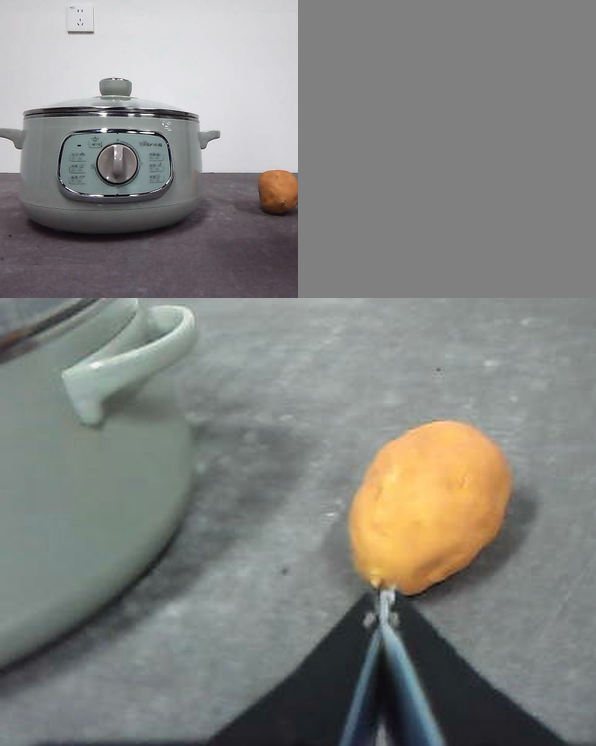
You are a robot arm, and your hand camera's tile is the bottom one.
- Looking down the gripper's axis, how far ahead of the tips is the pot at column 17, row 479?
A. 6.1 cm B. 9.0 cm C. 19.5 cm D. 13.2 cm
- D
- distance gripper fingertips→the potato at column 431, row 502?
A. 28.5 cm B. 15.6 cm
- B
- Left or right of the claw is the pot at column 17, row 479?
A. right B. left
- B
